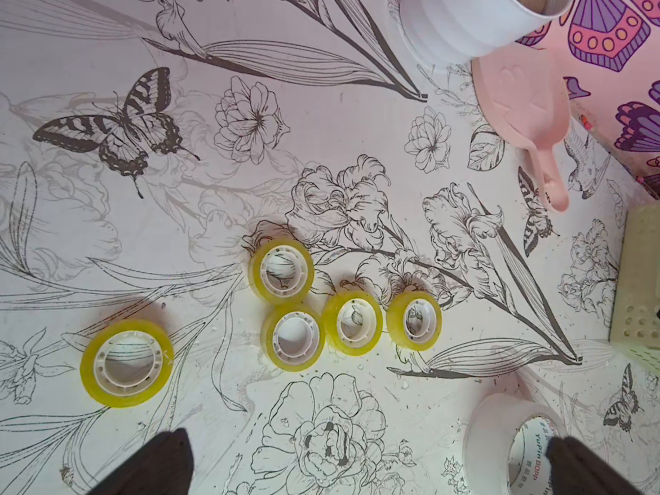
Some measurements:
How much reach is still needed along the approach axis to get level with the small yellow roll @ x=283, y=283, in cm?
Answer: approximately 18.6 centimetres
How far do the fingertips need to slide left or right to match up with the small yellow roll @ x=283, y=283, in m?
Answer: left by 0.066 metres
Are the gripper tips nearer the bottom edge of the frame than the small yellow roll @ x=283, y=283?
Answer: yes
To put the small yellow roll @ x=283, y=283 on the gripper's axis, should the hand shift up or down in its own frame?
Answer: down
